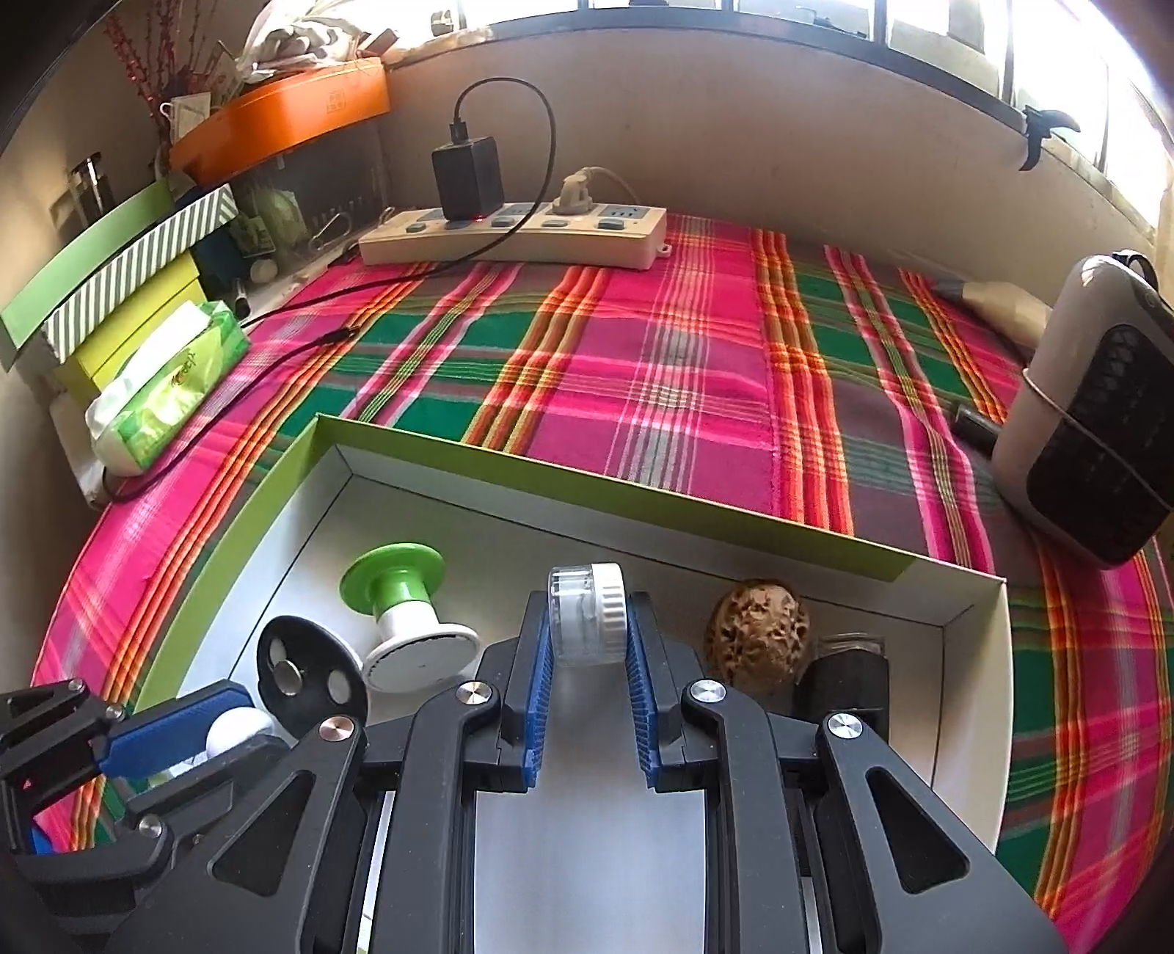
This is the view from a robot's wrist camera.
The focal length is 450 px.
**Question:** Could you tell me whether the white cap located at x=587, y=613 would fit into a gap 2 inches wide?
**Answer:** yes

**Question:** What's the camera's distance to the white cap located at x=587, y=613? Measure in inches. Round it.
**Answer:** 4

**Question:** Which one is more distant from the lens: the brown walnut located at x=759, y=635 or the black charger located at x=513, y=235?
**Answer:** black charger

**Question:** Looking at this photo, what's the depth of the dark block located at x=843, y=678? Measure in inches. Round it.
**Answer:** 4

